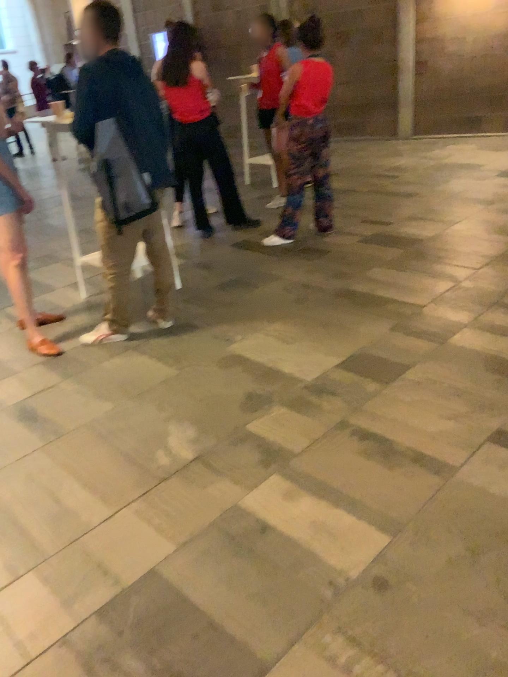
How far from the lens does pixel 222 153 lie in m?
4.83

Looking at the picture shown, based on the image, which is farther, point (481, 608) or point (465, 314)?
point (465, 314)

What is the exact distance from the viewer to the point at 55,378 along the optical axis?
2.97 m

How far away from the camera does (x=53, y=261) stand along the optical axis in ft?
16.0

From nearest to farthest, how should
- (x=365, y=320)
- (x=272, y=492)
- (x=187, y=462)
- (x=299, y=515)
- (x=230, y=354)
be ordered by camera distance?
(x=299, y=515), (x=272, y=492), (x=187, y=462), (x=230, y=354), (x=365, y=320)

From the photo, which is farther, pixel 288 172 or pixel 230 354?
pixel 288 172

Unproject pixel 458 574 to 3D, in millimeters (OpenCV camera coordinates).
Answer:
(586, 694, 1612)

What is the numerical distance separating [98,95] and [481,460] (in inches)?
94.0

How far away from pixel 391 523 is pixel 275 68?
12.0 ft

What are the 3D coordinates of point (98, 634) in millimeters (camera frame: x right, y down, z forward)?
(-430, 842, 1564)

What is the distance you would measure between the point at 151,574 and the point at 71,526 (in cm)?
39

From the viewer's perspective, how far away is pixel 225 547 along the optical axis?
180cm

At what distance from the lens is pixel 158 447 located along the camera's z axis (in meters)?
2.32

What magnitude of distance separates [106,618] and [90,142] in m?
2.21

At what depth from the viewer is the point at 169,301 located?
3547 millimetres

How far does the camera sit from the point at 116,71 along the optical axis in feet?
9.10

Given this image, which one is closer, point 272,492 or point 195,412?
point 272,492

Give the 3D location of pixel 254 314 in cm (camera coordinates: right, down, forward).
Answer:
(1, -10, 341)

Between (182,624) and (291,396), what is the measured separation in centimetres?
118

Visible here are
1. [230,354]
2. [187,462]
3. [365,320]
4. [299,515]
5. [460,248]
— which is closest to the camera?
[299,515]

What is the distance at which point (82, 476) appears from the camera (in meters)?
2.20

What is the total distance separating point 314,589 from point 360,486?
0.46m

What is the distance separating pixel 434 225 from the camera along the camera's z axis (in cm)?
451
